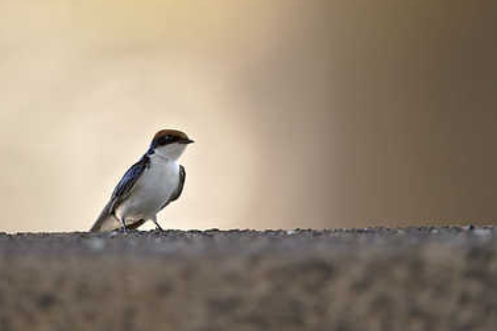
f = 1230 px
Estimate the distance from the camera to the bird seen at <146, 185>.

roughly 116.3 centimetres

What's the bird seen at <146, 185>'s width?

roughly 5.1 centimetres

